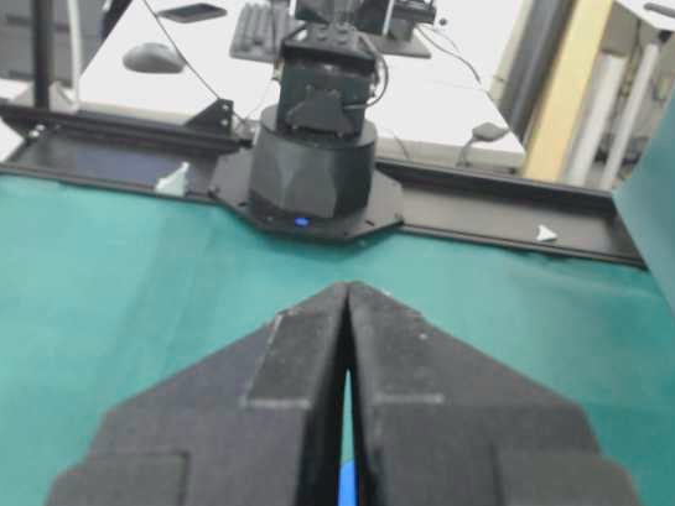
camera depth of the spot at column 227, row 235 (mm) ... 667
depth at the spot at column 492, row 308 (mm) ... 639
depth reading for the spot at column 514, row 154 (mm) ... 1048
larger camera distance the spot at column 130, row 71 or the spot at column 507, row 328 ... spot at column 130, row 71
